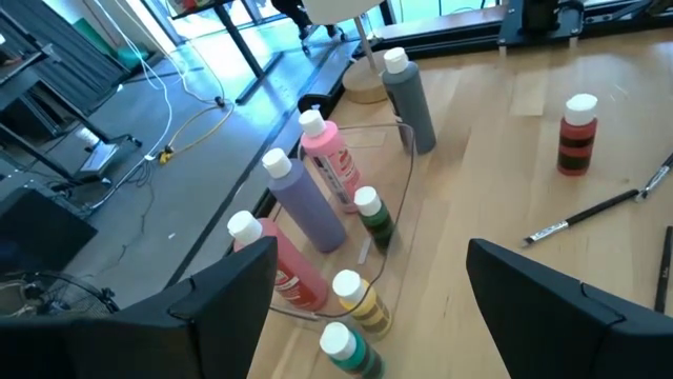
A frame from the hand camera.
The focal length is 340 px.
A vertical partition drawn in the image halfway between the thin dark-handled paintbrush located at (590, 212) and the small green bottle located at (374, 215) splits the picture in two. Which part holds the thin dark-handled paintbrush: right or left?

right

To slide the pink paint bottle located at (323, 143) toward the thin dark-handled paintbrush, which way do I push it, right or left, from the camera's view?

right

